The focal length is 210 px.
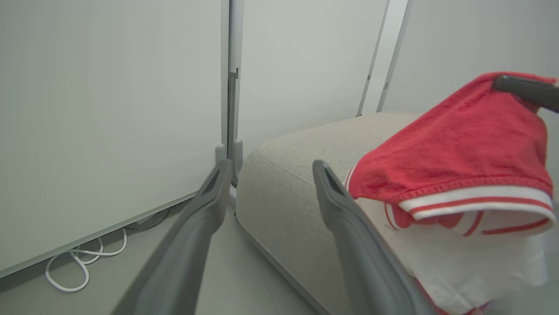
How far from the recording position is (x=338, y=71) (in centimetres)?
108.4

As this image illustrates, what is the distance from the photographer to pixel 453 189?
0.132 meters

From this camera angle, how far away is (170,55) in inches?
21.43

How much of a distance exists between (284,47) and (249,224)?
2.075 feet

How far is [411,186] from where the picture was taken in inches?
5.81

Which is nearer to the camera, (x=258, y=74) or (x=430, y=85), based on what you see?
(x=258, y=74)

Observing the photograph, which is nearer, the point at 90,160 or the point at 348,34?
the point at 90,160

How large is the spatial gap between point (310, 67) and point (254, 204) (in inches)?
26.51

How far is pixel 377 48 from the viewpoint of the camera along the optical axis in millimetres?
1236

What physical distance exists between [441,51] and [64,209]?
1.567 meters

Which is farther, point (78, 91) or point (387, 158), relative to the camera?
point (78, 91)

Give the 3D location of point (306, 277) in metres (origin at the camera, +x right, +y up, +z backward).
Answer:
(0.056, -0.259, -0.431)

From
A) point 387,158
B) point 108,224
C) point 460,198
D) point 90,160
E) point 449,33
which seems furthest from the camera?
point 449,33

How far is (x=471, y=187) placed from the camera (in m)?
0.127

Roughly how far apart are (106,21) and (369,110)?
52.12 inches

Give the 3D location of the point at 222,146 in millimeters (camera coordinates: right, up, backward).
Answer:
(-204, 12, -768)

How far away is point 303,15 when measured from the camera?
0.798 m

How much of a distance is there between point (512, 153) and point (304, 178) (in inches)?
12.92

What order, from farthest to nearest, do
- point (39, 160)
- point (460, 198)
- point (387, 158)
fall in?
point (39, 160)
point (387, 158)
point (460, 198)

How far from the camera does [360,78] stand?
4.142 ft

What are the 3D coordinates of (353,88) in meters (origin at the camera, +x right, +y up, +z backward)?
(0.437, 0.361, -1.252)

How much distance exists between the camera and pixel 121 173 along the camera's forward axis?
558 mm

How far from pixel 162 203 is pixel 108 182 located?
17.7cm
